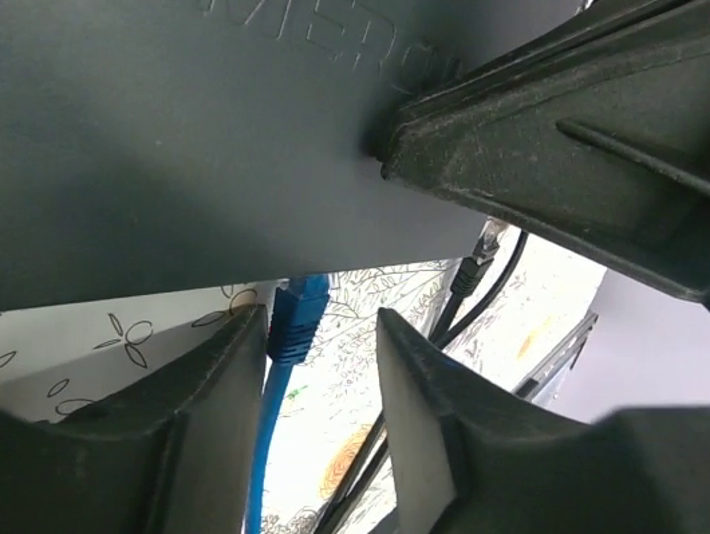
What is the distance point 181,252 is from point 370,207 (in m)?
0.05

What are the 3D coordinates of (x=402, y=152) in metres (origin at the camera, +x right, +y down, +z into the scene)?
(0.009, -0.023, 0.106)

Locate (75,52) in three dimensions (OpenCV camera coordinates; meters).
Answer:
(-0.033, -0.025, 0.059)

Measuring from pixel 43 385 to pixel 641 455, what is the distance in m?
0.11

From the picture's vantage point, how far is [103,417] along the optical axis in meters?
0.07

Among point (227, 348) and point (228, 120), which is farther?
point (227, 348)

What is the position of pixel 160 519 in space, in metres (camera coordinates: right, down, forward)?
(-0.023, 0.029, 0.060)

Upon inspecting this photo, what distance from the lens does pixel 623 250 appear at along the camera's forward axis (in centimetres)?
12.3

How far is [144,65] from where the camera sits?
6.6 cm

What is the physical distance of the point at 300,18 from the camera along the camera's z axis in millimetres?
82

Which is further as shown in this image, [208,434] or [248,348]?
[248,348]

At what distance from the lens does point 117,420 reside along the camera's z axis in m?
0.07

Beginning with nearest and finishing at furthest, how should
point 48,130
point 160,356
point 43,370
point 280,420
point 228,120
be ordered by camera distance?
1. point 48,130
2. point 228,120
3. point 43,370
4. point 160,356
5. point 280,420

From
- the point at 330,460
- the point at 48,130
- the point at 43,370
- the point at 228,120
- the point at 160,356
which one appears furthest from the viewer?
the point at 330,460

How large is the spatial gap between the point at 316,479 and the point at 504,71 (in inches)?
7.76

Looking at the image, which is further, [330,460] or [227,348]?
[330,460]

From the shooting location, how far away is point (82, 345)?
0.11m

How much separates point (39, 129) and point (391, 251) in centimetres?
9.7

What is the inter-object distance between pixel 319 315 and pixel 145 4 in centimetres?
9.8

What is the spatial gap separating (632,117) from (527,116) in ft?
0.07

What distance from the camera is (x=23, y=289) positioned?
0.07 meters

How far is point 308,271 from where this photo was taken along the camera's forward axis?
0.12 m

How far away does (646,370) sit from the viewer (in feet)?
2.25
